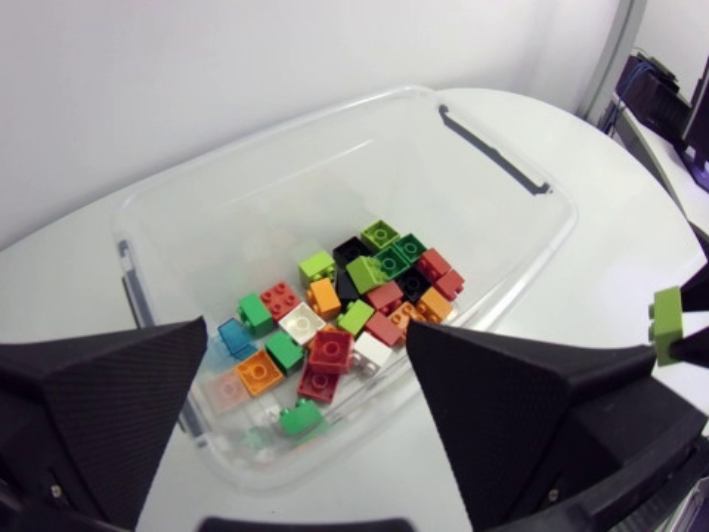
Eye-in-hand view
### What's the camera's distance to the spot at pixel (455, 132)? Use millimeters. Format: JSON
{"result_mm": 273}

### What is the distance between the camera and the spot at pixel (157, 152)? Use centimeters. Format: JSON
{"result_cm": 40.3}

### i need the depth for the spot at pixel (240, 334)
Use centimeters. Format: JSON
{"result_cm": 28.1}

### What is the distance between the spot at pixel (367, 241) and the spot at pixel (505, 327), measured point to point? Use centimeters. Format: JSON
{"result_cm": 18.7}

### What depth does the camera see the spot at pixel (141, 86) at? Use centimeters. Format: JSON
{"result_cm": 31.2}

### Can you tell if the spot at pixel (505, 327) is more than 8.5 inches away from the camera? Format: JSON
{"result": true}

